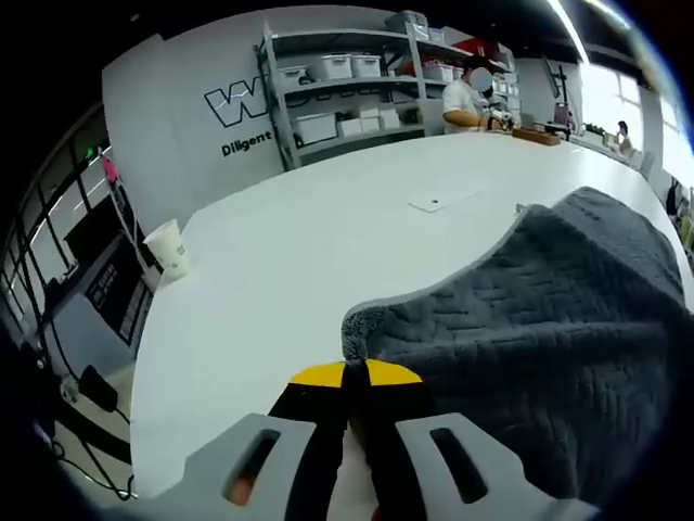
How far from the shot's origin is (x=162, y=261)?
27.5cm

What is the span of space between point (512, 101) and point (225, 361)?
5099 mm

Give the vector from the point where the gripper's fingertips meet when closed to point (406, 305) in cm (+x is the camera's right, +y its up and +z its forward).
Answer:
(4.0, 1.9, 2.6)

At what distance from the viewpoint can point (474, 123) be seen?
43.37 inches

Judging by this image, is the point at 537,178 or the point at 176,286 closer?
the point at 176,286

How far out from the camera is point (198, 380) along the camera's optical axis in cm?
14.9

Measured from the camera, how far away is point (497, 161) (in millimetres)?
507

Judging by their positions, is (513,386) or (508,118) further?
(508,118)

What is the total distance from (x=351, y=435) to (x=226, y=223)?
0.491m

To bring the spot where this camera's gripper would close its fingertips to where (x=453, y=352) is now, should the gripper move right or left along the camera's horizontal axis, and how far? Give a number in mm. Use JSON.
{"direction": "right", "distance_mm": 61}

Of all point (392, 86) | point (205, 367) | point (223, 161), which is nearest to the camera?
point (205, 367)

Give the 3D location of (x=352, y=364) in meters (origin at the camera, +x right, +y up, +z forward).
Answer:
(0.001, -0.051, 0.104)

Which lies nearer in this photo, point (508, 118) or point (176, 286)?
point (176, 286)

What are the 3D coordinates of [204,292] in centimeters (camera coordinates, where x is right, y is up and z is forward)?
(-19.3, -4.3, 25.6)

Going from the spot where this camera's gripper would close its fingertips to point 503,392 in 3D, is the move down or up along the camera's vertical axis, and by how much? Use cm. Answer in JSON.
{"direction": "down", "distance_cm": 2.1}

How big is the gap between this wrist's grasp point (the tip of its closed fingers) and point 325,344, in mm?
49

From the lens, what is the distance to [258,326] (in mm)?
195

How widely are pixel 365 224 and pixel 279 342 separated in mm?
199

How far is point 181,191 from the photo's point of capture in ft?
5.760

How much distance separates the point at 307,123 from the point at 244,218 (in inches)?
71.63

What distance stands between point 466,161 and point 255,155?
7.136 ft

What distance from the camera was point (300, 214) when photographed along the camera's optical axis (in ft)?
1.287

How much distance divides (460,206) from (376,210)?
12.9 centimetres

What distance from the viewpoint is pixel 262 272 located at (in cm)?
26.5

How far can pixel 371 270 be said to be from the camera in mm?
231

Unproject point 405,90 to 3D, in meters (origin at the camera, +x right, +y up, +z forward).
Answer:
(0.729, 2.270, 2.411)

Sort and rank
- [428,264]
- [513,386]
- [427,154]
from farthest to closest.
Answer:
[427,154]
[428,264]
[513,386]
